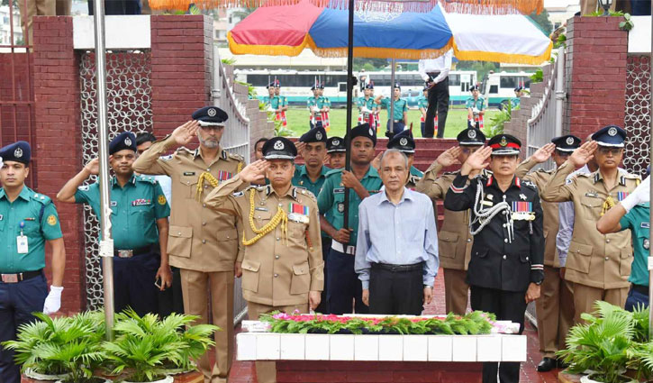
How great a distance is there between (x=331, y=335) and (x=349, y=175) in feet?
7.51

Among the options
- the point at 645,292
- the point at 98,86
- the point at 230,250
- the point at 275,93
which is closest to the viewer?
the point at 98,86

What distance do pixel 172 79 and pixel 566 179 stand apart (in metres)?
3.80

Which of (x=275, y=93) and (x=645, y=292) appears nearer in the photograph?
(x=645, y=292)

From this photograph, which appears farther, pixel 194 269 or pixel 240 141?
pixel 240 141

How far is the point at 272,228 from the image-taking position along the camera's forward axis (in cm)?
614

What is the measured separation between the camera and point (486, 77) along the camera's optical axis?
57125 millimetres

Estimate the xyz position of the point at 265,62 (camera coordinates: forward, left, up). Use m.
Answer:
(58.84, 4.16, 8.74)

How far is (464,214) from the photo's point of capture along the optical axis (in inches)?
293

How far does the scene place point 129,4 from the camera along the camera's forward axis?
9.45 meters

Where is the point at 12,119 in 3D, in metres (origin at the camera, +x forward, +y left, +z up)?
(9.38, 3.40, 0.78)

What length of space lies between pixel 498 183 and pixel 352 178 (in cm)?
121

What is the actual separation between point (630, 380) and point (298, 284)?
2.45 m

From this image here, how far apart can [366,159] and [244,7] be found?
1864 millimetres

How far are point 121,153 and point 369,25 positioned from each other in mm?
2864

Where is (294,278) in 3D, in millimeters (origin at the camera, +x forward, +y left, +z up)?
(6160, 224, -621)

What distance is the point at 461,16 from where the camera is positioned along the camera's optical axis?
8781 millimetres

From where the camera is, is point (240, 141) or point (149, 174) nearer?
point (149, 174)

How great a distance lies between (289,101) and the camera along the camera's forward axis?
5875 centimetres

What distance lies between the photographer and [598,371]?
4.63m

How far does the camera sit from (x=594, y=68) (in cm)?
843

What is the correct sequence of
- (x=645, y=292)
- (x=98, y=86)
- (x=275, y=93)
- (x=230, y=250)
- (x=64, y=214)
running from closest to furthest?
(x=98, y=86), (x=645, y=292), (x=230, y=250), (x=64, y=214), (x=275, y=93)

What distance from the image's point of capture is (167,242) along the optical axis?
690 centimetres
